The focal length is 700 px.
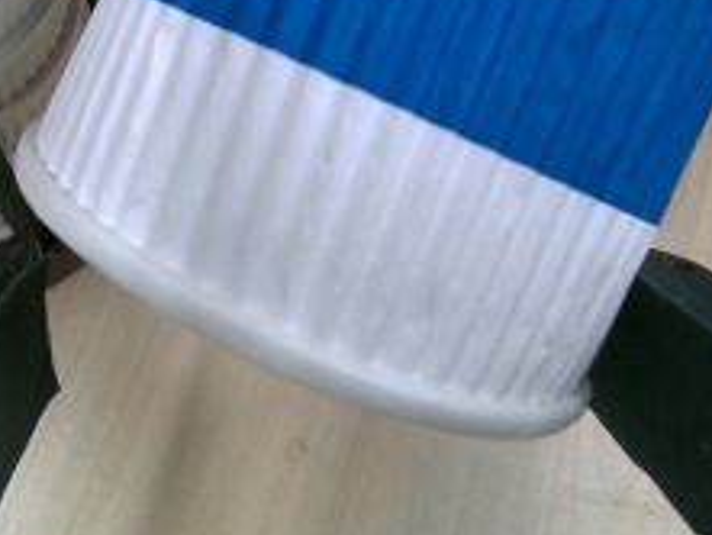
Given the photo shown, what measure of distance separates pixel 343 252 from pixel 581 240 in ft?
0.08

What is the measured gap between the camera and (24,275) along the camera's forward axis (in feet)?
0.27

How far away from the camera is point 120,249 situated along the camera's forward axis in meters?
0.07

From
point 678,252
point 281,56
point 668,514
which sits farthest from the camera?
point 678,252

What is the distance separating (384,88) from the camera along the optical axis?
64 mm

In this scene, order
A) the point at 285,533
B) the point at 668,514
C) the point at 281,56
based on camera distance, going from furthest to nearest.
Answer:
1. the point at 668,514
2. the point at 285,533
3. the point at 281,56

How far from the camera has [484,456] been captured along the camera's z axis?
18.8cm

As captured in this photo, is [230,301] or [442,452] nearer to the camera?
[230,301]

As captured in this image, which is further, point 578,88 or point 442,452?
point 442,452

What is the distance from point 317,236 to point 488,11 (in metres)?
0.03

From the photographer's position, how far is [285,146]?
6.5 cm

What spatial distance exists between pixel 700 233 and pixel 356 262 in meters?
0.19

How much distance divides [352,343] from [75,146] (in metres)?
0.04

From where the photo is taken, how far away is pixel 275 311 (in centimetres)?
6.8

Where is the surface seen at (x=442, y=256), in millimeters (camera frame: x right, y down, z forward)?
(8, -1, 69)

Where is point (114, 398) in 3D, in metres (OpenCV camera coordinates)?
(-0.061, 0.033, 0.170)

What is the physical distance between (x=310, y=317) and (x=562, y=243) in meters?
0.03

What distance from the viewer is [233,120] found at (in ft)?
0.21

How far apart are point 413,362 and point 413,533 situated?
0.390ft

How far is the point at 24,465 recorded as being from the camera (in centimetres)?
16.0

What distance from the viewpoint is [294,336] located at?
6.8 centimetres

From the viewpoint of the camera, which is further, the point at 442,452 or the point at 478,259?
the point at 442,452

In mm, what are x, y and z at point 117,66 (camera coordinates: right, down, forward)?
(-24, -20, 67)
